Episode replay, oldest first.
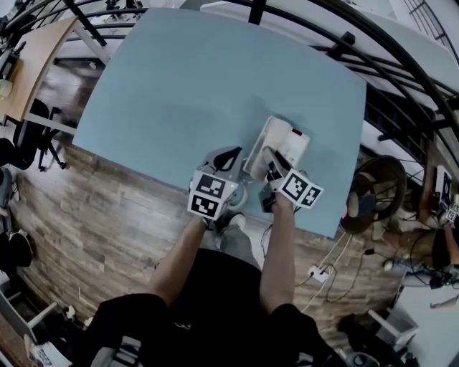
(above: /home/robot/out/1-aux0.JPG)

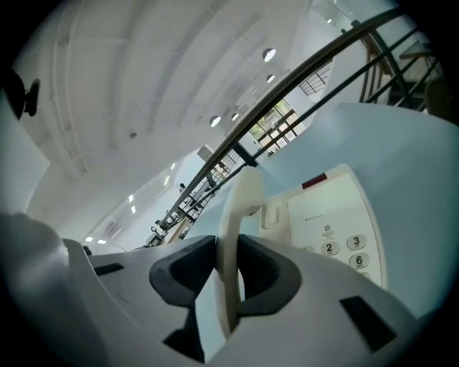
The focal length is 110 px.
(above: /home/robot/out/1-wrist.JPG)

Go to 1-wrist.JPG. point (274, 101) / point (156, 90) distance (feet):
12
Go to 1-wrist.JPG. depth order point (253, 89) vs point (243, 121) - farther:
point (253, 89)
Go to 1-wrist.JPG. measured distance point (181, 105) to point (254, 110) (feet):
15
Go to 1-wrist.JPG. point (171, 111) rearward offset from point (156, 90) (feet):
4
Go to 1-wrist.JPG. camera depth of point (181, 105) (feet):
12
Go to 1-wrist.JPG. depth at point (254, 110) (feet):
2
